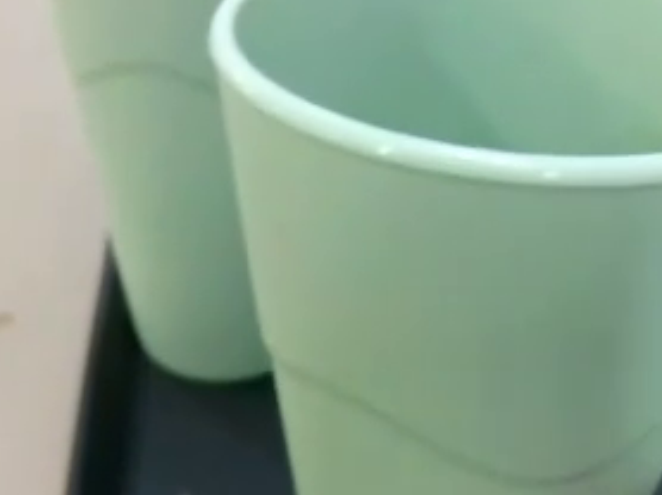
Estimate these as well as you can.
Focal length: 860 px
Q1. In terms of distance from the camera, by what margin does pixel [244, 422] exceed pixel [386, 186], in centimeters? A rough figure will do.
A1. 18

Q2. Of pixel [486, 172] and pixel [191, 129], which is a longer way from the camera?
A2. pixel [191, 129]

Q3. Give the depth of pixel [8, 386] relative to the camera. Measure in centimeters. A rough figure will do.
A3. 28

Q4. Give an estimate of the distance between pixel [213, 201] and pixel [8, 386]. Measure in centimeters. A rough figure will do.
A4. 11

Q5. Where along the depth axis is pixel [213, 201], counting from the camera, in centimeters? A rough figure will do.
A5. 22

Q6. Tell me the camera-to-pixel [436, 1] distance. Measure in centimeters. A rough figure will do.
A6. 15

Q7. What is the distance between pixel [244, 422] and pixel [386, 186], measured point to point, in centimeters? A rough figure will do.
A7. 19

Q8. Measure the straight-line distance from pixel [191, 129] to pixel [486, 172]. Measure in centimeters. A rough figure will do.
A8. 13

